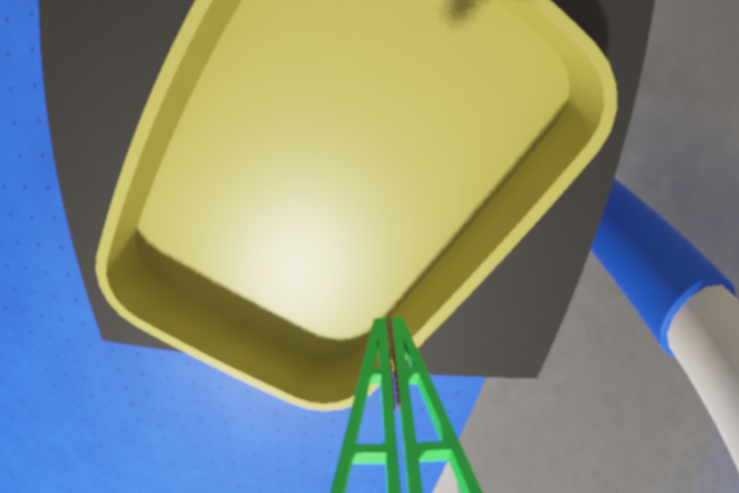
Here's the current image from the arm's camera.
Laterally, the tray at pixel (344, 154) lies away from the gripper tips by two centimetres left.
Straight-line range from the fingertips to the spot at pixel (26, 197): thirty-two centimetres.
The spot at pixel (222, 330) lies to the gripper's left.
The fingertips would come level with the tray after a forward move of fourteen centimetres.
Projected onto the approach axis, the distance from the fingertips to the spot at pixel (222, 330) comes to thirteen centimetres.
